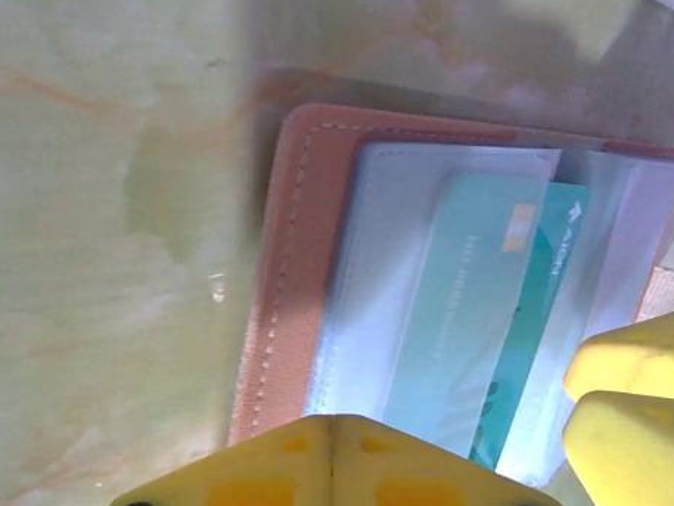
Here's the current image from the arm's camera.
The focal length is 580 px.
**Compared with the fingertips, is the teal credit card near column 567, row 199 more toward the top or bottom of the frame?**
top

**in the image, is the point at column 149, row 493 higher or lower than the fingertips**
lower

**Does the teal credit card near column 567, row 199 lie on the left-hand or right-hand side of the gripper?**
right

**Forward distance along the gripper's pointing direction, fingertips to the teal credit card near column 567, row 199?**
about 5.2 cm

